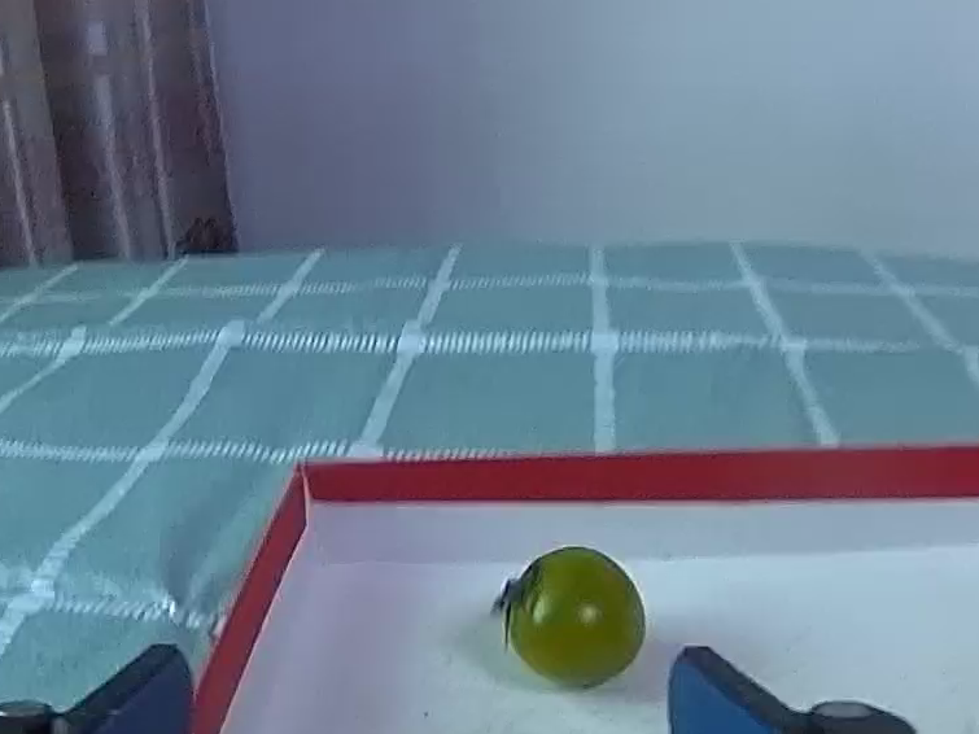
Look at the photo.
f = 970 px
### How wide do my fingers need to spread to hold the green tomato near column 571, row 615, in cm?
3.3

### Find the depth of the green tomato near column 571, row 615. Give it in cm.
22.7

